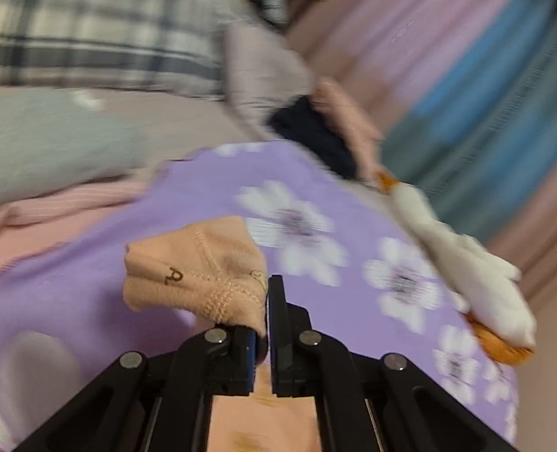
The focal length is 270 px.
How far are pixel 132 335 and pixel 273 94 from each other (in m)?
0.70

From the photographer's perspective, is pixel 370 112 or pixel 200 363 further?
pixel 370 112

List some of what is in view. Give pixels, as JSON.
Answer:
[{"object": "plaid pillow", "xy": [57, 35]}, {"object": "pink cloth", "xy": [22, 226]}]

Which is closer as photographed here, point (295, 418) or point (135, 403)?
point (135, 403)

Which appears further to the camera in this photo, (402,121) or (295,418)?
(402,121)

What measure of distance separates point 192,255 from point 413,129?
4.559 feet

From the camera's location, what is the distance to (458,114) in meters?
1.08

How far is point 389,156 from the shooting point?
1.29 m

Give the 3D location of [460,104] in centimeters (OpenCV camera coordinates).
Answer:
(92.7, -59.7, 106.0)

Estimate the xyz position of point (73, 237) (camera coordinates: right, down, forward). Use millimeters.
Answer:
(-178, 12, 190)

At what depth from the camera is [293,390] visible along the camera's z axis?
68 mm

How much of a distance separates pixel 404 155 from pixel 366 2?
0.85 m

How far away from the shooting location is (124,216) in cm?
24.2

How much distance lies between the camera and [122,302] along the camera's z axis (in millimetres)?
206

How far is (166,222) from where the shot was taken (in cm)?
29.9

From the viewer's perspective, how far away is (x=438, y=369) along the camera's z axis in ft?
1.63

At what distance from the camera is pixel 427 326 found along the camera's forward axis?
1.863ft

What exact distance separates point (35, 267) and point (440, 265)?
3.116 feet
